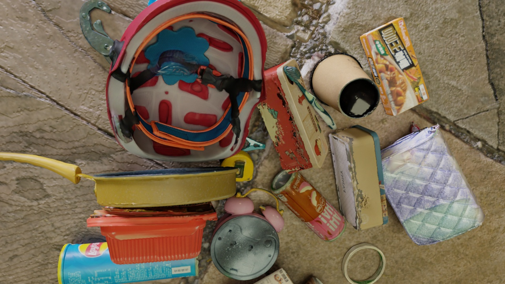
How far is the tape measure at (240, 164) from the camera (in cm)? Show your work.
Endpoints: (220, 165), (253, 165)
Actual span ~ 5.6 cm
Span in pixels = 253 - 220 = 33 px
Focal length ~ 360 px
Distance = focal length * actual span / span in pixels = 360 * 5.6 / 33 = 61.1 cm
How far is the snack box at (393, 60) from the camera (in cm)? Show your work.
Endpoints: (380, 26), (409, 109)
Actual span ~ 15.3 cm
Span in pixels = sqrt((409 - 380)**2 + (109 - 26)**2) = 88 px
Distance = focal length * actual span / span in pixels = 360 * 15.3 / 88 = 62.6 cm
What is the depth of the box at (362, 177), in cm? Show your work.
Endpoints: (351, 126), (367, 229)
Actual span ~ 17.9 cm
Span in pixels = sqrt((367 - 351)**2 + (229 - 126)**2) = 104 px
Distance = focal length * actual span / span in pixels = 360 * 17.9 / 104 = 62.0 cm
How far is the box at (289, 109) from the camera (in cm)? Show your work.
Endpoints: (270, 68), (309, 168)
Actual span ~ 17.3 cm
Span in pixels = sqrt((309 - 270)**2 + (168 - 68)**2) = 107 px
Distance = focal length * actual span / span in pixels = 360 * 17.3 / 107 = 58.2 cm
